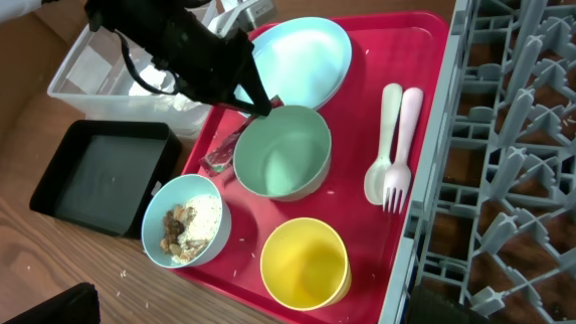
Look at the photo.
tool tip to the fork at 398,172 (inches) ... 11.3
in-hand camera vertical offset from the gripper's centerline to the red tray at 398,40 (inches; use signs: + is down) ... -2.4
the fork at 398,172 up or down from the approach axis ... down
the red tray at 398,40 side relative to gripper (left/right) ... right
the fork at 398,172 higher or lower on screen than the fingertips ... higher
